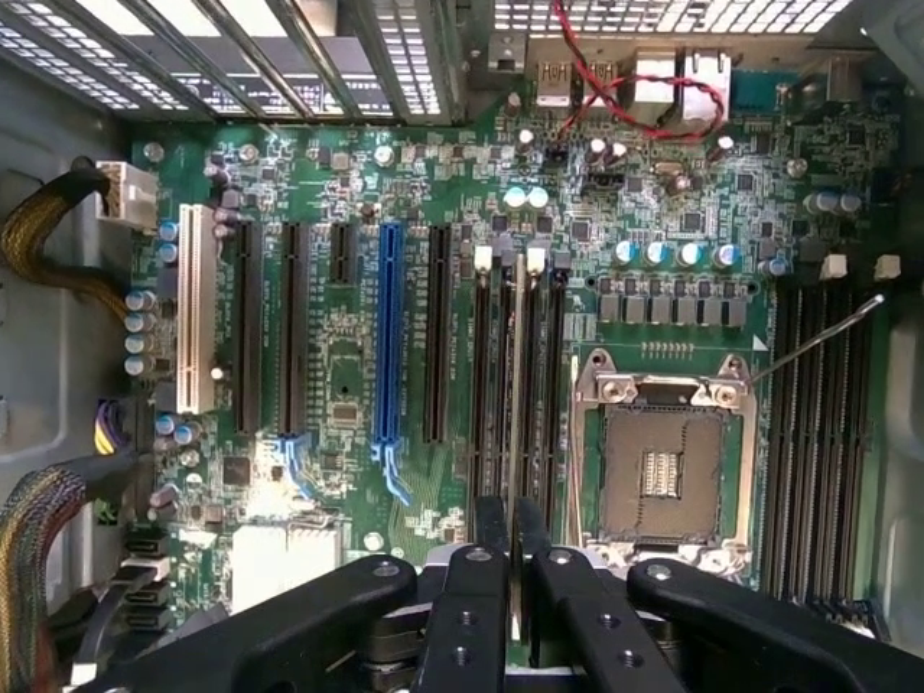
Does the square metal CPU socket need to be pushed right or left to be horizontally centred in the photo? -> Left.
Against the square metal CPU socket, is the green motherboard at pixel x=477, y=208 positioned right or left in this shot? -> Left.
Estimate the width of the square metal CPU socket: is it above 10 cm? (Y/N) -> N.
